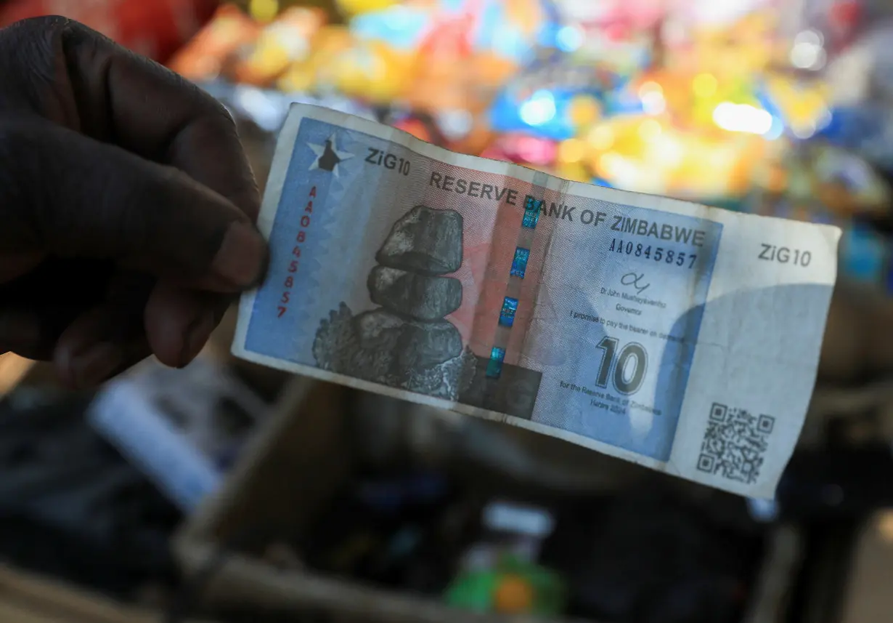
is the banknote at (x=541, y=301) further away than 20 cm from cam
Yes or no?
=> yes
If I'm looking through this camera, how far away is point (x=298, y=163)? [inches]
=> About 10.7 in from the camera.
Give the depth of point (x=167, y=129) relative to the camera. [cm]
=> 27.3 cm from the camera.
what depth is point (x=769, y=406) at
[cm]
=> Its depth is about 26.4 cm.
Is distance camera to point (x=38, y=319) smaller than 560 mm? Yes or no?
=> yes
